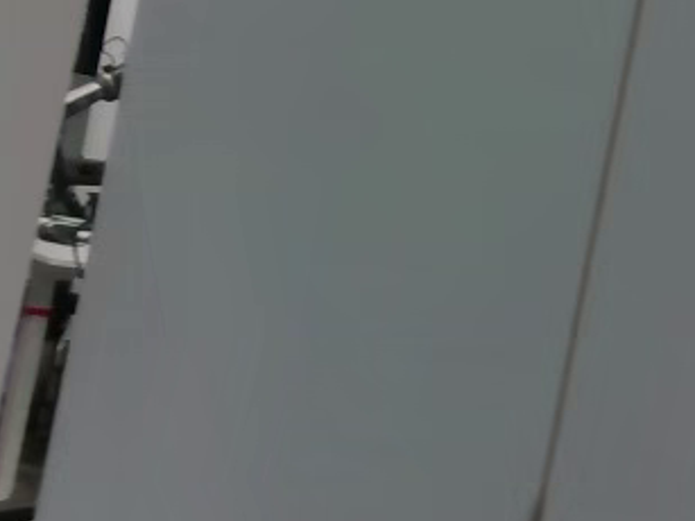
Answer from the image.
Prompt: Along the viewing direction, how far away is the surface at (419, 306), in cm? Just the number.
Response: 56.6

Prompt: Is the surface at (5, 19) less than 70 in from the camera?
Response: Yes

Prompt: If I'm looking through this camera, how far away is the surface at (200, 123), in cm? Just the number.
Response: 72.9

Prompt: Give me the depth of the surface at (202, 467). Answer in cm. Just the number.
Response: 68.4

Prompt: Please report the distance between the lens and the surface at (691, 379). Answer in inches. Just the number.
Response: 17.7

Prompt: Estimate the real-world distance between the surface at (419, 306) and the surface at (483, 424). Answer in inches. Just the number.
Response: 2.4

